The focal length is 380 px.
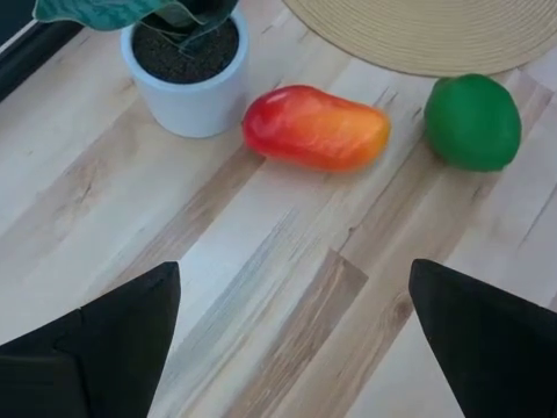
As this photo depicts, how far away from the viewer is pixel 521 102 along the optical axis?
0.37 m

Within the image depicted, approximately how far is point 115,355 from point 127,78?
339 mm

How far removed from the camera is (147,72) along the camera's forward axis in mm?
274

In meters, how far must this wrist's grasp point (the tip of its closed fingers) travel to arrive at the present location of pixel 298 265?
0.21

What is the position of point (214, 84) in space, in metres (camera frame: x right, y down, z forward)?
(-0.047, -0.091, 0.273)

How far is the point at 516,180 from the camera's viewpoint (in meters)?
0.35

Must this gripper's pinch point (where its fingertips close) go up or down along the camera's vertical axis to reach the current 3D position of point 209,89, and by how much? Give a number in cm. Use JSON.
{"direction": "up", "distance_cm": 10.7}

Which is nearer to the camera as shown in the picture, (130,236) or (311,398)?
(311,398)

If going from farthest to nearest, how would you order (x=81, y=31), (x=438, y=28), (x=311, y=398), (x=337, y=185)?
1. (x=438, y=28)
2. (x=81, y=31)
3. (x=337, y=185)
4. (x=311, y=398)

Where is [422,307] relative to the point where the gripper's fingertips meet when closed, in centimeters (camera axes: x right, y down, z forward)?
(3.4, 0.6, -0.8)

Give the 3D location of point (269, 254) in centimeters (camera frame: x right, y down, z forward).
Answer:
(-0.8, 3.8, 31.4)

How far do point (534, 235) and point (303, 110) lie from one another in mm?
231

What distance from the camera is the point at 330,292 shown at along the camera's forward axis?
1.014 feet

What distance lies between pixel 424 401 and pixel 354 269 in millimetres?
112

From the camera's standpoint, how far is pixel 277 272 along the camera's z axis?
0.31m

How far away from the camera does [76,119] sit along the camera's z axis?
0.34 metres

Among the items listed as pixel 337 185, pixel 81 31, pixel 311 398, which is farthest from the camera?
pixel 81 31

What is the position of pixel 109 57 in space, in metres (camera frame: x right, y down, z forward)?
(-0.163, -0.146, 0.355)

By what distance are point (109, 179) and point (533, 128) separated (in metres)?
0.40

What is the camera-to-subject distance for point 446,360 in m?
0.09

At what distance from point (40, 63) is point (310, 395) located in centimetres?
38.0

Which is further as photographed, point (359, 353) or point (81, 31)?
point (81, 31)

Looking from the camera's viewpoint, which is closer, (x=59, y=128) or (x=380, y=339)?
(x=380, y=339)

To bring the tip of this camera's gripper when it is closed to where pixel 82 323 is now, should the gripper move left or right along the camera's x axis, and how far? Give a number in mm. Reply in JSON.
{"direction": "left", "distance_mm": 41}

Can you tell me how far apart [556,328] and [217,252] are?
26.4 centimetres

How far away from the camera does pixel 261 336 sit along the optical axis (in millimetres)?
296

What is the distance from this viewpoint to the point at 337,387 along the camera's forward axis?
289mm
